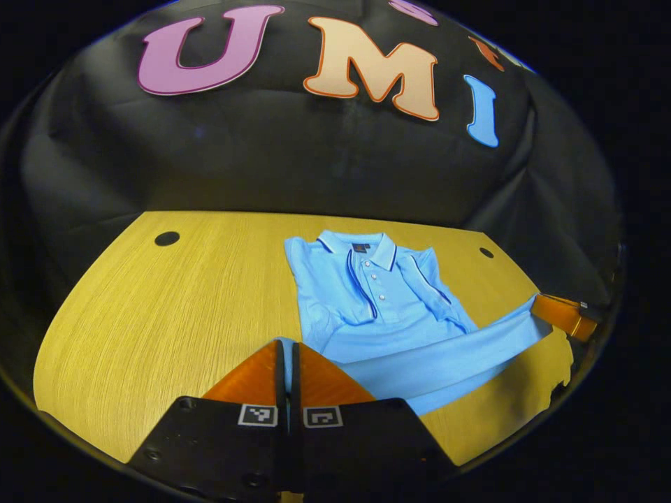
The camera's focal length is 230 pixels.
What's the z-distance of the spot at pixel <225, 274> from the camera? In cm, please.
~29.8 centimetres
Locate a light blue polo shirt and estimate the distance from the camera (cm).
<384, 307>, 30.8 centimetres
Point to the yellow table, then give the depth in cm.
<181, 307>, 22.6 centimetres
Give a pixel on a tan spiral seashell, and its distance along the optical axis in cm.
I don't see any tan spiral seashell in this image.
